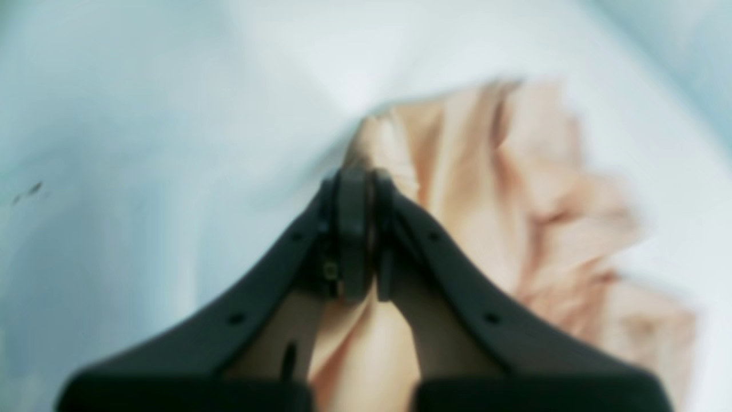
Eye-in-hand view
Q: Which one is closer to the lens, the surface at x=569, y=191 or the surface at x=78, y=239, in this image?
A: surface at x=78, y=239
Q: How far off is the surface at x=178, y=131 from whoever took this picture in centimeters? Digits only.
A: 24.0
Q: How far is the surface at x=599, y=256 from me, looking through this camera in centimeters? Digits only.
A: 25.4
Q: Compute the norm of the vector from the surface at x=442, y=107 to the surface at x=78, y=239. I need it in centimeters. Digits only.
A: 29.2
Q: farther from camera: the surface at x=234, y=240 or the surface at x=442, y=107?
A: surface at x=442, y=107
Q: what depth is the surface at x=99, y=199 at
I need it in centimeters. Digits only.
A: 22.1
